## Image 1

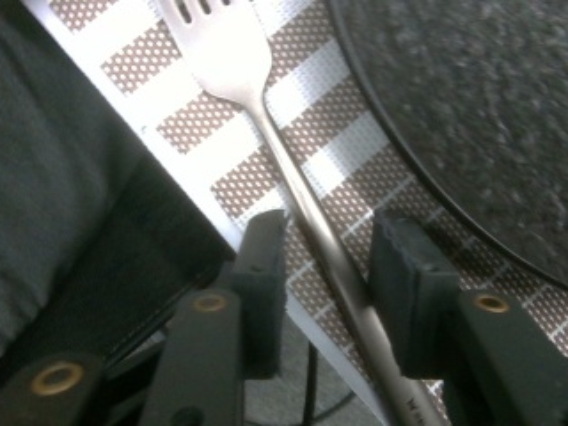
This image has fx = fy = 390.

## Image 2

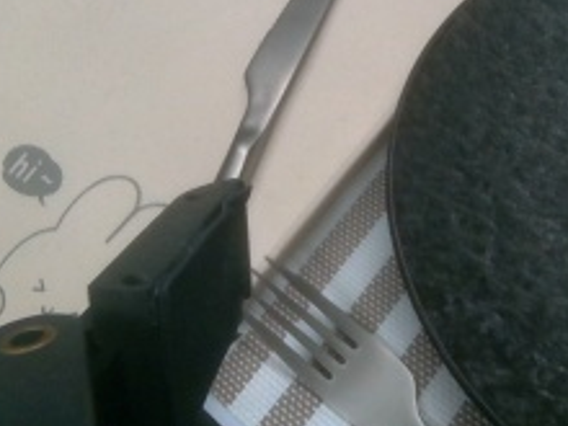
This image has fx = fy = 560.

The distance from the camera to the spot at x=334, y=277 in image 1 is 11 centimetres.
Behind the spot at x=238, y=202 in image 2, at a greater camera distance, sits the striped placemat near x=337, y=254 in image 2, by 10 centimetres.
